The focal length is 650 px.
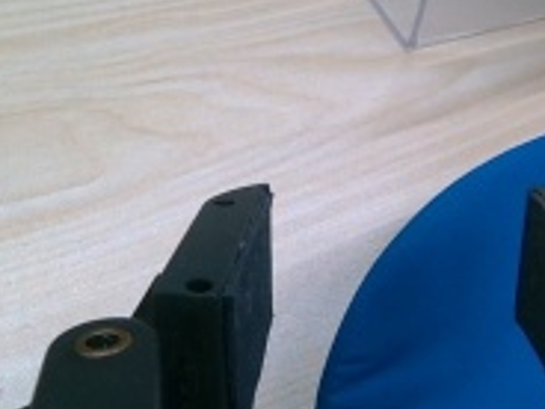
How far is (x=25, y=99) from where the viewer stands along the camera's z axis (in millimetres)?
195

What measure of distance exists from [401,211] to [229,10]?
0.310 feet

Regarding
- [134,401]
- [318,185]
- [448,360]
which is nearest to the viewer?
[134,401]

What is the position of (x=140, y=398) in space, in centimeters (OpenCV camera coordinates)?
(-1.3, 1.9, 6.6)

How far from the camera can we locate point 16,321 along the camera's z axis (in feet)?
0.510

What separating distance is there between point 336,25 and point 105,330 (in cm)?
16.9

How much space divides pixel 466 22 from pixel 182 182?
11.3cm

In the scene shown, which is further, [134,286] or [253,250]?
[134,286]

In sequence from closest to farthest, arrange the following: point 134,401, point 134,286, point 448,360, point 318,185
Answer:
point 134,401 → point 448,360 → point 134,286 → point 318,185

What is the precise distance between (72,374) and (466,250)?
0.247 ft

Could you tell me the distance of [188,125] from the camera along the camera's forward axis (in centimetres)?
19.3

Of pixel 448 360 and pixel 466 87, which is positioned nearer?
pixel 448 360

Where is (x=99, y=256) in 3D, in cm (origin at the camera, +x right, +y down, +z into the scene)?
(-4.2, 1.3, 16.7)

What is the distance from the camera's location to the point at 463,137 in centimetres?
19.7

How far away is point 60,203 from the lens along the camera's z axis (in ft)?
0.574

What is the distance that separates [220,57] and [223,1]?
0.028 meters

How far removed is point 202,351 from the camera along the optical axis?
0.263 feet

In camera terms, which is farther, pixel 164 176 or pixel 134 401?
pixel 164 176

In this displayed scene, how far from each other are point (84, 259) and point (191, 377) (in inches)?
3.63

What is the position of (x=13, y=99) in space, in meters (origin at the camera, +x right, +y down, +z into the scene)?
(-0.072, -0.029, 0.195)

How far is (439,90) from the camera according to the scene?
0.209 m

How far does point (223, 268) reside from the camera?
3.34 inches

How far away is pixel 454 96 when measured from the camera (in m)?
0.207
